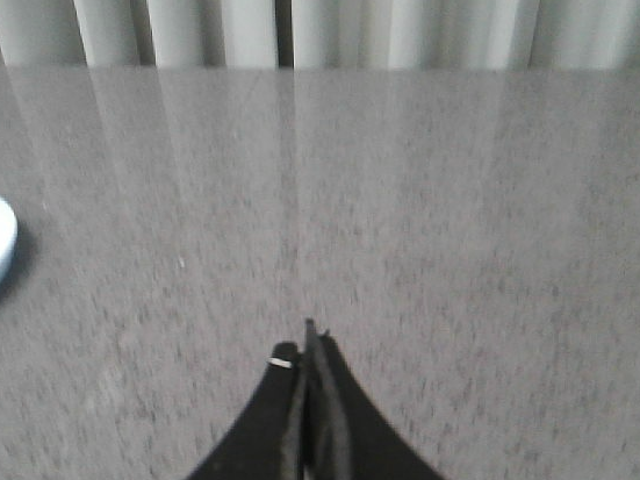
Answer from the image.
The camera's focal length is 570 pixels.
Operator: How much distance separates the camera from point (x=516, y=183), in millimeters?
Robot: 437mm.
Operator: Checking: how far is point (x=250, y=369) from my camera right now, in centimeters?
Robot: 28.1cm.
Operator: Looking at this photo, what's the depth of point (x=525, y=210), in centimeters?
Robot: 40.3cm.
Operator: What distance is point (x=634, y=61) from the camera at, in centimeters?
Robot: 67.6cm.
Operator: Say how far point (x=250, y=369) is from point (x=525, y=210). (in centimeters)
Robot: 23.0cm.
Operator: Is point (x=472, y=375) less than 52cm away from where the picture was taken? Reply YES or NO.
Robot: YES.
